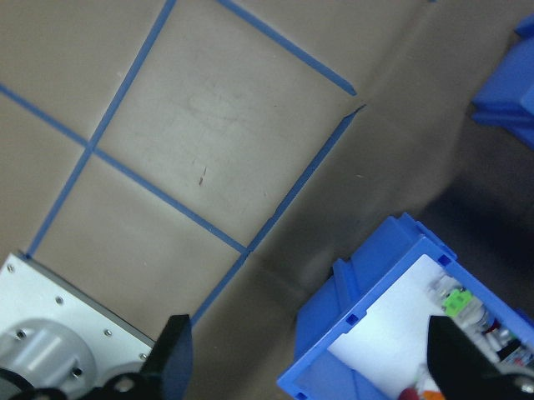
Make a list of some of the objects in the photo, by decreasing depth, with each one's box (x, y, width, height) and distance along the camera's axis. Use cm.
green plastic block: [442, 289, 31, 29], 43.2 cm
blue plastic bin: [278, 214, 256, 186], 38.6 cm
blue plastic bin: [472, 15, 62, 133], 34.4 cm

